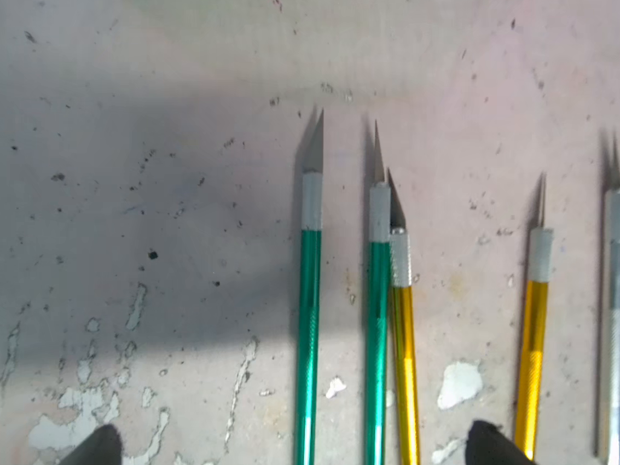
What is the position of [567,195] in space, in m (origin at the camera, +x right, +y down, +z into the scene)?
(0.110, -0.015, 0.163)

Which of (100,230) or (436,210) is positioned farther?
(436,210)

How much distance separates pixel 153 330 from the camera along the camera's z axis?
132 millimetres

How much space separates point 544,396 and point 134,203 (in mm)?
186

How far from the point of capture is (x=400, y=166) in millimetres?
147

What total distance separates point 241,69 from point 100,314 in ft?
0.32

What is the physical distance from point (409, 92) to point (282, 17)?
55mm

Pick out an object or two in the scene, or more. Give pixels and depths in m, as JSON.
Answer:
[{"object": "gold knife", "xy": [531, 340], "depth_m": 0.159}, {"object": "green knife", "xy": [308, 324], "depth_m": 0.142}]

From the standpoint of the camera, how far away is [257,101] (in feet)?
0.44

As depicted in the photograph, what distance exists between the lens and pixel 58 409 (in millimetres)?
128

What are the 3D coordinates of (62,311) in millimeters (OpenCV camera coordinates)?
(-87, 26, 125)

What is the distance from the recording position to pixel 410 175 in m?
0.15

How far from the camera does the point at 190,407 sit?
13.7cm

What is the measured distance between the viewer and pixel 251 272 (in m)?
0.14

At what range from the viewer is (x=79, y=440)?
0.13 metres

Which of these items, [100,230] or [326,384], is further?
[326,384]

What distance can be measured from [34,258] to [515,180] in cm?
18.6
